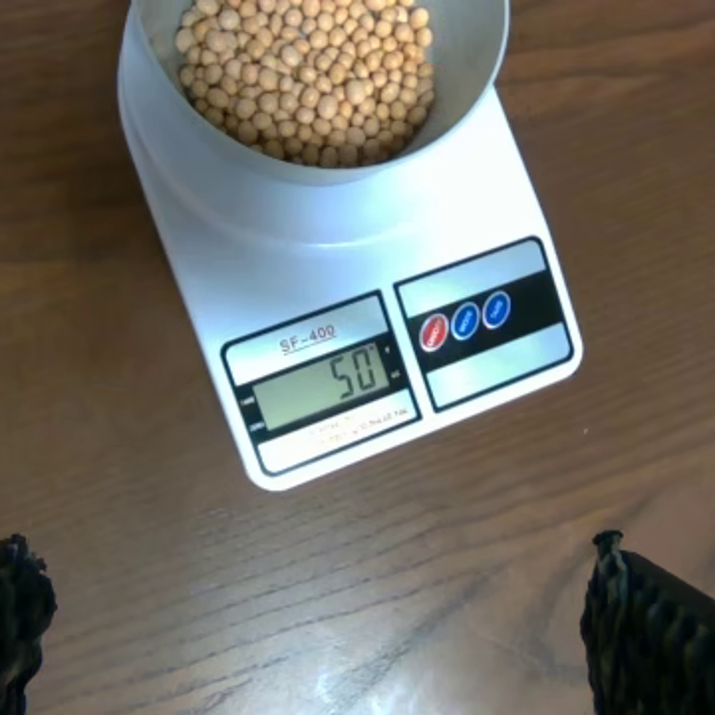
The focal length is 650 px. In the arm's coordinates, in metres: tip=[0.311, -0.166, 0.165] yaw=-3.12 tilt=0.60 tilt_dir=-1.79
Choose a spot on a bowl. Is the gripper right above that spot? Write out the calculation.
Bowl: at (465, 72)
Going straight down, the gripper lands at: (250, 491)
Error right in the image: about 0.066 m
Error up in the image: about 0.150 m
Image right, in the arm's axes = (cos(yaw), sin(yaw)) = (cos(-3.12), sin(-3.12)) = (-1.000, -0.022)
Image up, in the arm's axes = (-sin(yaw), cos(yaw)) = (0.022, -1.000)
Move = error right * image right + error up * image up = 0.066 * (-1.000, -0.022) + 0.150 * (0.022, -1.000) = (-0.063, -0.151) m
Target = tip + move = (0.311, -0.166) + (-0.063, -0.151) = (0.248, -0.317) m
Length of the move = sqrt((-0.063)^2 + (-0.151)^2) = 0.164 m
Lined up (within 0.02 m)? 0.164 >= 0.02, so no
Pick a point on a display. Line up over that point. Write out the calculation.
Display: at (346, 376)
Going straight down, the gripper lands at: (250, 491)
Error right in the image: about 0.035 m
Error up in the image: about 0.046 m
Image right, in the arm's axes = (cos(yaw), sin(yaw)) = (cos(-3.12), sin(-3.12)) = (-1.000, -0.022)
Image up, in the arm's axes = (-sin(yaw), cos(yaw)) = (0.022, -1.000)
Move = error right * image right + error up * image up = 0.035 * (-1.000, -0.022) + 0.046 * (0.022, -1.000) = (-0.034, -0.047) m
Target = tip + move = (0.311, -0.166) + (-0.034, -0.047) = (0.277, -0.213) m
Length of the move = sqrt((-0.034)^2 + (-0.047)^2) = 0.058 m
Lined up before moving (within 0.02 m)? 0.058 >= 0.02, so no
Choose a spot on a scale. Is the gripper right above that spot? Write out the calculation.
Scale: at (372, 286)
Going straight down, the gripper lands at: (250, 491)
Error right in the image: about 0.045 m
Error up in the image: about 0.082 m
Image right, in the arm's axes = (cos(yaw), sin(yaw)) = (cos(-3.12), sin(-3.12)) = (-1.000, -0.022)
Image up, in the arm's axes = (-sin(yaw), cos(yaw)) = (0.022, -1.000)
Move = error right * image right + error up * image up = 0.045 * (-1.000, -0.022) + 0.082 * (0.022, -1.000) = (-0.043, -0.083) m
Target = tip + move = (0.311, -0.166) + (-0.043, -0.083) = (0.268, -0.249) m
Length of the move = sqrt((-0.043)^2 + (-0.083)^2) = 0.093 m
Lined up (within 0.02 m)? 0.093 >= 0.02, so no
